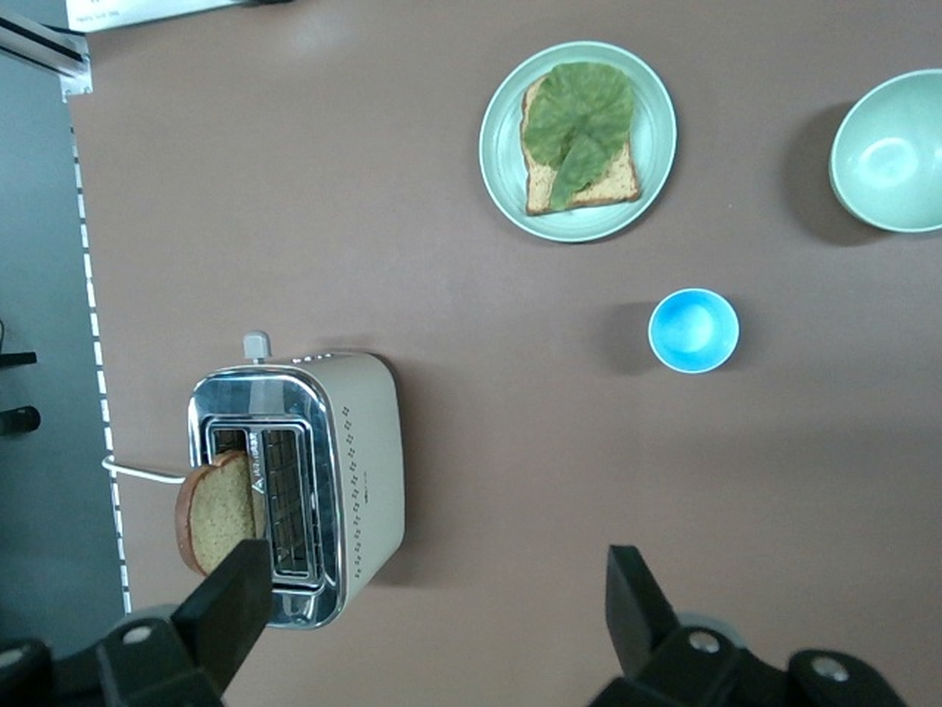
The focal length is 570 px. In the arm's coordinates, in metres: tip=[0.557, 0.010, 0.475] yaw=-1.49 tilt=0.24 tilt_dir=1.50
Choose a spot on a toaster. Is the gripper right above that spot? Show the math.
Toaster: pixel (312, 420)
Going straight down, the gripper lands at: (571, 392)
Gap right in the picture ~ -0.215 m
Gap up in the picture ~ -0.008 m
Picture right, in the arm's axes = (cos(yaw), sin(yaw)) = (cos(-1.49), sin(-1.49)) = (0.081, -0.997)
Picture up, in the arm's axes = (-sin(yaw), cos(yaw)) = (0.997, 0.081)
Move = gap right * picture right + gap up * picture up = -0.215 * (0.081, -0.997) + (-0.008) * (0.997, 0.081) = (-0.025, 0.214) m
New position = tip + move = (0.557, 0.010) + (-0.025, 0.214) = (0.532, 0.224) m
Length of the move = sqrt((-0.025)**2 + 0.214**2) = 0.215 m
Lined up (within 0.02 m)? 0.215 >= 0.02, so no
